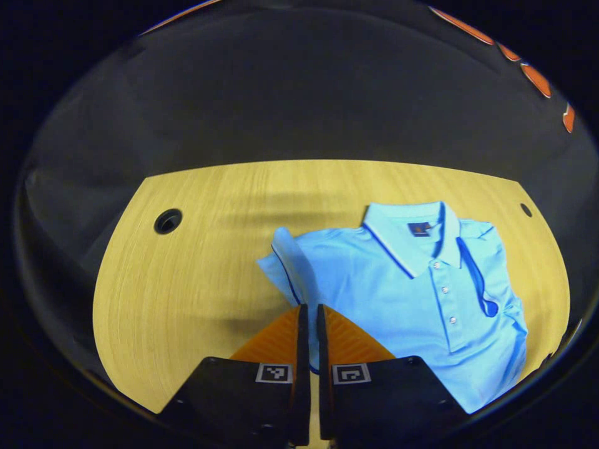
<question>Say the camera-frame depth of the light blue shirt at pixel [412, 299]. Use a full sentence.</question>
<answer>From where the picture was taken, the light blue shirt at pixel [412, 299] is about 18.7 cm away.</answer>
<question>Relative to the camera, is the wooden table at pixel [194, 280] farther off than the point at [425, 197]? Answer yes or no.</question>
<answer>No.</answer>
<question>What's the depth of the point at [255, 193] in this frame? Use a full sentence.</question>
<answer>The distance between the lens and the point at [255, 193] is 31.4 cm.</answer>
